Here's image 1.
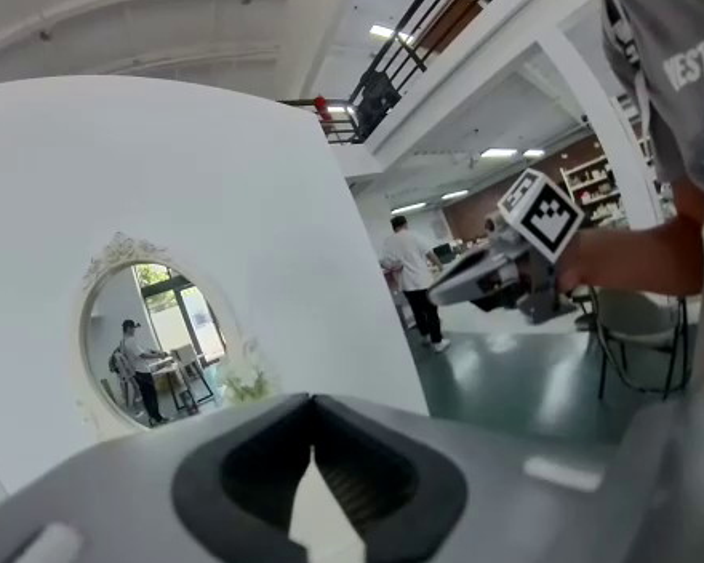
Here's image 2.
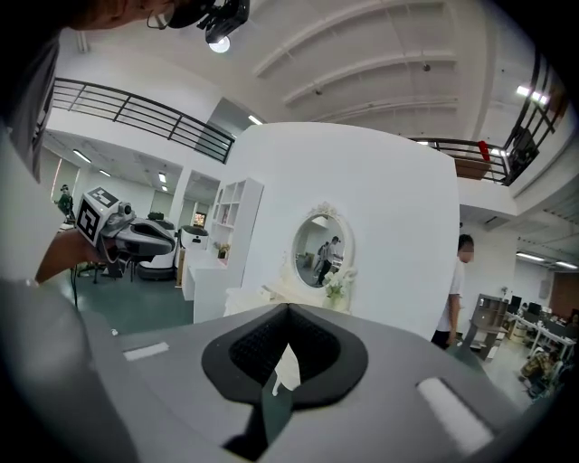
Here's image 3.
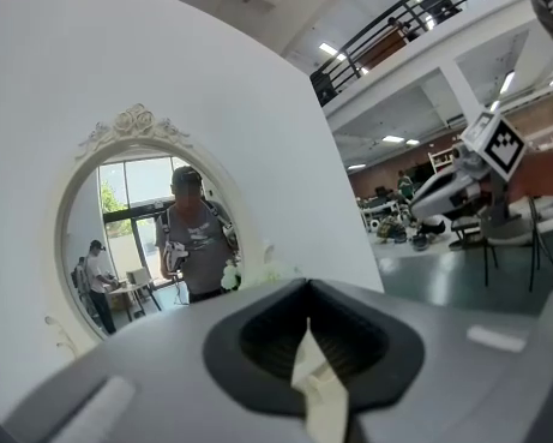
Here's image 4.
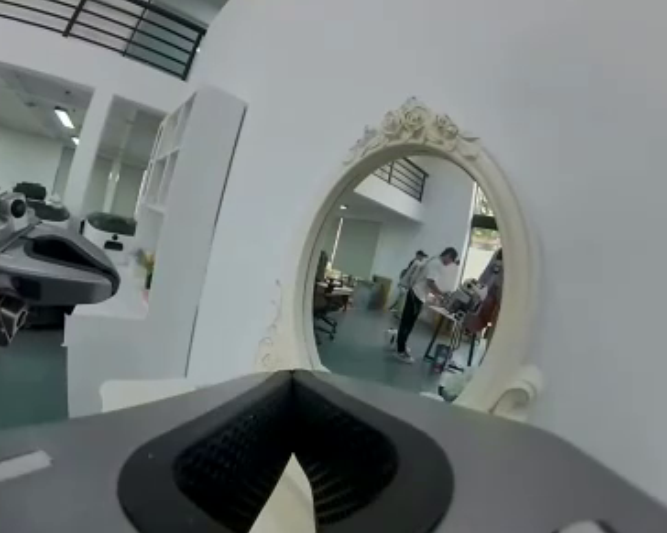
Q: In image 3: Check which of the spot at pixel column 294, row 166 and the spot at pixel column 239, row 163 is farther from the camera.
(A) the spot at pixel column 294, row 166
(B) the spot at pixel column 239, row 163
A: A
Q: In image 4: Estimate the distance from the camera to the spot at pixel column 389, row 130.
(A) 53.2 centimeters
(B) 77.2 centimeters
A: A
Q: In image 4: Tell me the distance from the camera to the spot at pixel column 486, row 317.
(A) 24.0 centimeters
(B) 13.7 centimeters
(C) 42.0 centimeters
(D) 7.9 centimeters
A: C
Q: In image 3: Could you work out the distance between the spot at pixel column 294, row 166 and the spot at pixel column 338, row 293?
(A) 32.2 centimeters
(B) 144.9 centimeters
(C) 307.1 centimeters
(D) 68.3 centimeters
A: D
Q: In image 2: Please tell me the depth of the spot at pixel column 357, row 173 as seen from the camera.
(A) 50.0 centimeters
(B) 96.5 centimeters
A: B
